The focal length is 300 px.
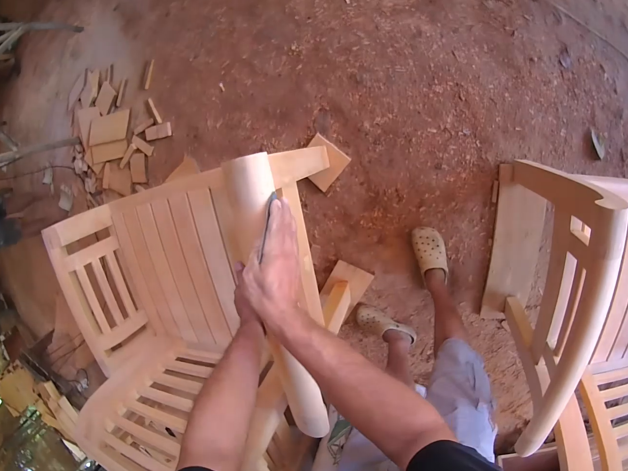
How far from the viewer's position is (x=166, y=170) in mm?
1274

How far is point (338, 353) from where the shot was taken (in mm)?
352

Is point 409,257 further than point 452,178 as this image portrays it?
Yes

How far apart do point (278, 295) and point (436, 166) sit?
805 millimetres

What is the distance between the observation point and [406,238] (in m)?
1.059

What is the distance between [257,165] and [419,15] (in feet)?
2.918

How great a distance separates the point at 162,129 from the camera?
1.175m

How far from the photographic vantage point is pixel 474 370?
1.968ft

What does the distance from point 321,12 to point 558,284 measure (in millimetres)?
1131

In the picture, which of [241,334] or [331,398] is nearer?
[331,398]

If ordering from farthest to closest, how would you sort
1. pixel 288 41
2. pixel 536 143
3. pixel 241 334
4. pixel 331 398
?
pixel 288 41
pixel 536 143
pixel 241 334
pixel 331 398

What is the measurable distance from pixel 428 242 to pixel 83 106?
184.8cm

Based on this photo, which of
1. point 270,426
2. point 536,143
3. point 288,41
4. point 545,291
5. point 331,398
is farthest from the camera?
point 288,41

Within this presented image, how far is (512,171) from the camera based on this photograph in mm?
857

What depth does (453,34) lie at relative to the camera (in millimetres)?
778

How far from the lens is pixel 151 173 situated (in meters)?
1.300

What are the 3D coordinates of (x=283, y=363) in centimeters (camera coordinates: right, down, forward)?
(-5.7, 24.2, 52.7)

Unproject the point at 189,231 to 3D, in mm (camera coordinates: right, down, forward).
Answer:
(-356, -15, 808)

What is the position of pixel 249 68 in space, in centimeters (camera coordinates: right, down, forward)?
(-24.4, -65.0, 100.6)

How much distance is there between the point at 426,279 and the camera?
1.022 meters

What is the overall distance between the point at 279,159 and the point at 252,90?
1.818 feet

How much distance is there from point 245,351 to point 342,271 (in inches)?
28.93

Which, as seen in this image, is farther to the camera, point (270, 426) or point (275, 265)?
point (270, 426)
